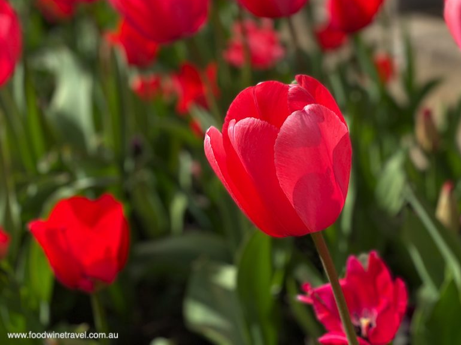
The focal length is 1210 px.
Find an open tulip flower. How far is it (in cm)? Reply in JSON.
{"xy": [284, 156], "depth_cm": 55.6}
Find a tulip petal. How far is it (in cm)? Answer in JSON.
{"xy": [314, 164], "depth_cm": 56.0}
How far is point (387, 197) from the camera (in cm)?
94.6
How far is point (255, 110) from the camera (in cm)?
57.4
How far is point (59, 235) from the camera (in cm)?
73.5
